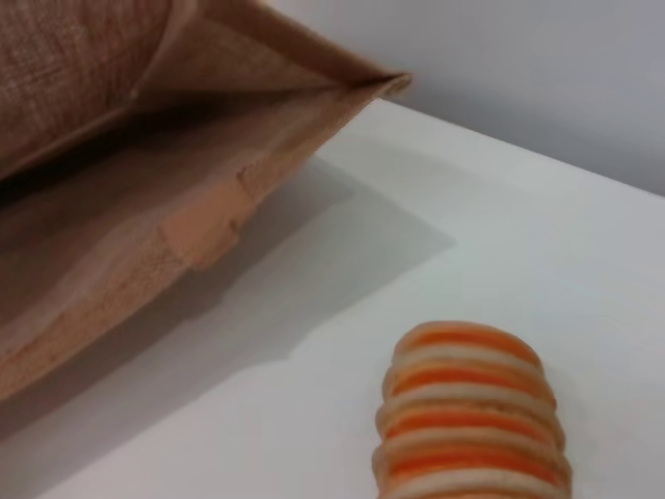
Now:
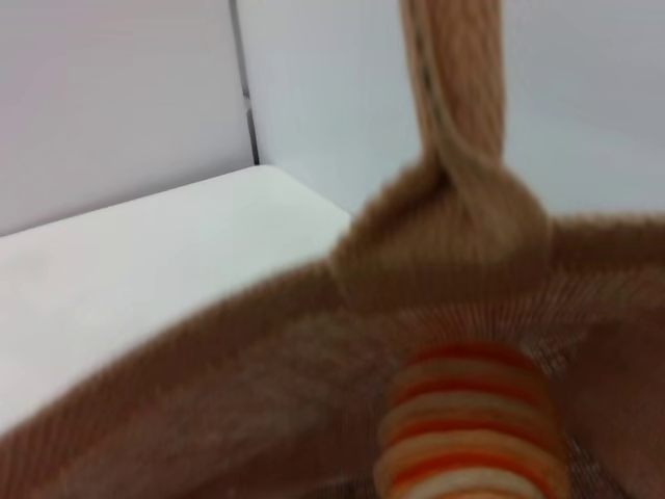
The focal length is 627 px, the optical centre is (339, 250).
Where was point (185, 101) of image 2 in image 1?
out of view
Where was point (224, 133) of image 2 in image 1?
out of view
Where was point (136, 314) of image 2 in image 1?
out of view
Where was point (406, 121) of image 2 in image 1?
out of view
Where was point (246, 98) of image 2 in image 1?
out of view
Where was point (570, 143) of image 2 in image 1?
out of view
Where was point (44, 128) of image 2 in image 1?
out of view
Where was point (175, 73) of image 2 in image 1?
out of view
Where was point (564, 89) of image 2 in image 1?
out of view
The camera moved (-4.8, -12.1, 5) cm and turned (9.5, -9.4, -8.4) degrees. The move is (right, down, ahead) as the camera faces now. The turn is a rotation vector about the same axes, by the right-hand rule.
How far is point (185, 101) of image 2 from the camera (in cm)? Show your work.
In image 1: out of view, so can't triangulate
Estimated depth ≈ 77.6 cm
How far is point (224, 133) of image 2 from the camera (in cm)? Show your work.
In image 1: out of view, so can't triangulate
Estimated depth ≈ 82.3 cm
